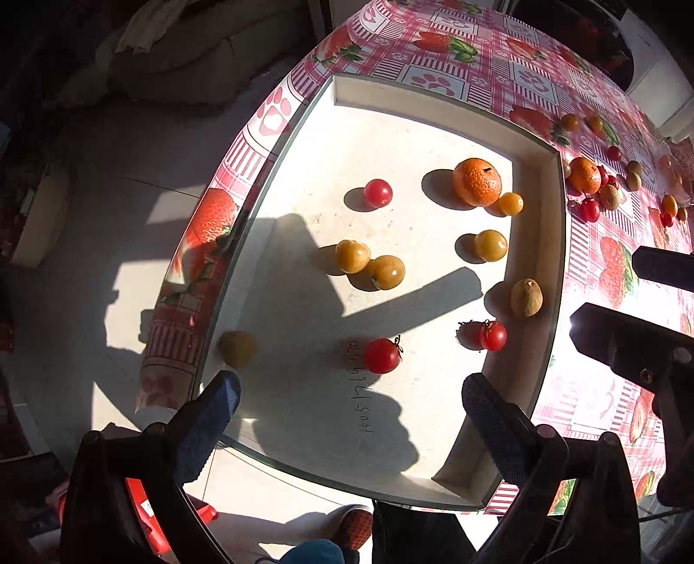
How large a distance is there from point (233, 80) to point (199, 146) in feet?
1.044

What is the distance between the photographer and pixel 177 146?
87.9cm

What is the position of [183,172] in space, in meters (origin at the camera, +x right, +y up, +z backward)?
(-0.675, 0.502, -0.857)

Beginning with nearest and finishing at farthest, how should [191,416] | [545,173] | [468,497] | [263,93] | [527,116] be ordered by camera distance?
1. [191,416]
2. [468,497]
3. [545,173]
4. [527,116]
5. [263,93]

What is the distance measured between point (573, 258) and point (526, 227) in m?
0.061

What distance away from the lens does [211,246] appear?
6.91 inches

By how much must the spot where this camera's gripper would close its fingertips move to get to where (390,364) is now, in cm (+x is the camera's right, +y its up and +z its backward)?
(2.5, -0.6, -2.2)

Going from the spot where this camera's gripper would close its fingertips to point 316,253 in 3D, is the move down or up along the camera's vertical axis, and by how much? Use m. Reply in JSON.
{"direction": "up", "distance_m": 0.064}

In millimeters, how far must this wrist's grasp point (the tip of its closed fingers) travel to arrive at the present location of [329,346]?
47

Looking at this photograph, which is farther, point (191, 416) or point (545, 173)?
point (545, 173)

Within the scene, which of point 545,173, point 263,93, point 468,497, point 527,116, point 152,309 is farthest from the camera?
point 263,93

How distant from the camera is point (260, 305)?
183 mm

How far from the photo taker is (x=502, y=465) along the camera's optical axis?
65mm

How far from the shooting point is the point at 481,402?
87 millimetres

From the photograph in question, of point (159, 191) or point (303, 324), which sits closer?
point (303, 324)

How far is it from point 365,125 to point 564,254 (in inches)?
7.55

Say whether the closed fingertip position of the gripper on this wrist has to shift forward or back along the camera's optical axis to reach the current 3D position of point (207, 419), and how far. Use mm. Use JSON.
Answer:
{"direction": "back", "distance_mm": 55}

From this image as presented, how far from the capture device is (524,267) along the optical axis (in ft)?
0.578

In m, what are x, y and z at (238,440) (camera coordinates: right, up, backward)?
(-0.072, -0.095, -0.147)

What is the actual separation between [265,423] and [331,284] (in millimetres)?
110

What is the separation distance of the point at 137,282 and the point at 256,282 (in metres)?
1.002

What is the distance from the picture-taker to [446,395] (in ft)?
0.548

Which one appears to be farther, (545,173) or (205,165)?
(205,165)

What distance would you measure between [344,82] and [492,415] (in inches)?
10.08

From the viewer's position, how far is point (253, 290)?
0.604 feet

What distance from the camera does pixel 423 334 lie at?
174 mm

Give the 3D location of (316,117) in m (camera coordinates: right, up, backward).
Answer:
(-0.026, 0.147, -0.186)
